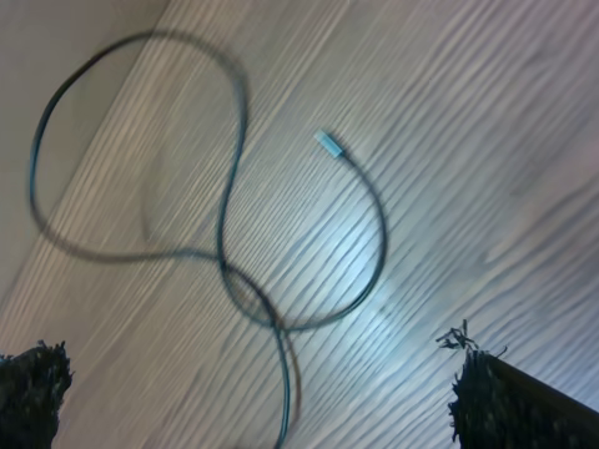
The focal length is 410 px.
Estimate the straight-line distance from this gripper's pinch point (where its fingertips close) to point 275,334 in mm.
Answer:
275

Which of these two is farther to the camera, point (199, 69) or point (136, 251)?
point (136, 251)

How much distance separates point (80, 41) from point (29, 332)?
1.126ft

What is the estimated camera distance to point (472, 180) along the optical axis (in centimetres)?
31.1

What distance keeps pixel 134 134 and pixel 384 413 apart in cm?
35.4

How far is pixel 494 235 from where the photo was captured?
307mm

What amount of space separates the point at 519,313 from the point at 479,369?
24.4cm

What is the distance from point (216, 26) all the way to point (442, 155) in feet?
0.784

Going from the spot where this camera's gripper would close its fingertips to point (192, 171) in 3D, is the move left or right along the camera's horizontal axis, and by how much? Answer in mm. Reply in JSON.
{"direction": "left", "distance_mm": 96}

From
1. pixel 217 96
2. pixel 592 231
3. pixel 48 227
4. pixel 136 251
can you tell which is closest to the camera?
pixel 592 231

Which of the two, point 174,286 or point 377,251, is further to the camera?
point 174,286

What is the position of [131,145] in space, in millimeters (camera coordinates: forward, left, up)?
(411, 176, 83)

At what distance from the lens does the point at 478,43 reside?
0.308m

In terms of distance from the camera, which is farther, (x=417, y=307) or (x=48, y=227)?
(x=48, y=227)

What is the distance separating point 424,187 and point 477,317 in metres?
0.104

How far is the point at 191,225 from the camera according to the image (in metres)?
0.389

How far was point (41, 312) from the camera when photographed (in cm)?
45.6

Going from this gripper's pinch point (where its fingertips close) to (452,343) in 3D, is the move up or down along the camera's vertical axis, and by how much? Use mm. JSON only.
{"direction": "down", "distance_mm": 56}

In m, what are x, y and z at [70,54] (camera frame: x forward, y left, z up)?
(0.352, 0.210, 0.156)

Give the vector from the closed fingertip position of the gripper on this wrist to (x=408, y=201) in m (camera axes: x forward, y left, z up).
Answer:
(0.231, -0.093, 0.052)

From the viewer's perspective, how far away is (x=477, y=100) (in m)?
0.309

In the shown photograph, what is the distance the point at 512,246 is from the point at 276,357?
21.0 cm

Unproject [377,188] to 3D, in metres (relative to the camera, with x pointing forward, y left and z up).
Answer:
(0.333, -0.062, 0.029)

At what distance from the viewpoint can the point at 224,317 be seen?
0.378 m

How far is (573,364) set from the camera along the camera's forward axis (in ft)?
0.961

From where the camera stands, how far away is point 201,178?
0.385 m

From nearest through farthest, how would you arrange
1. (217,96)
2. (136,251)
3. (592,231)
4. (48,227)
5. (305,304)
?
1. (592,231)
2. (305,304)
3. (217,96)
4. (136,251)
5. (48,227)
